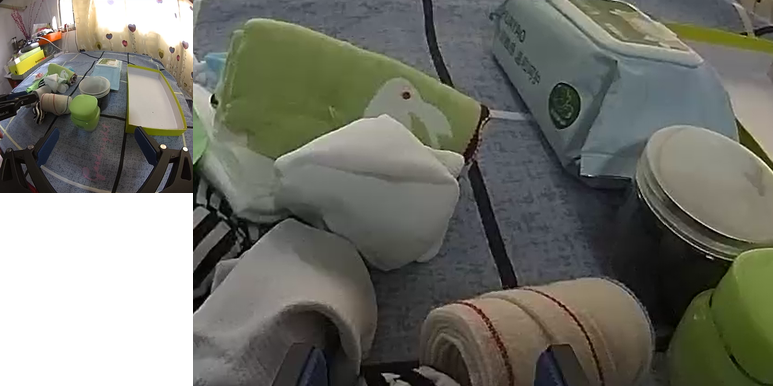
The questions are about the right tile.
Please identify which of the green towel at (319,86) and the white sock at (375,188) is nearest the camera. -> white sock
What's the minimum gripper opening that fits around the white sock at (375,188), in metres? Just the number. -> 0.058
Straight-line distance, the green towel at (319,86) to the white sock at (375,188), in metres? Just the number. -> 0.061
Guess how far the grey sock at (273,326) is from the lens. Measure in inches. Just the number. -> 5.8
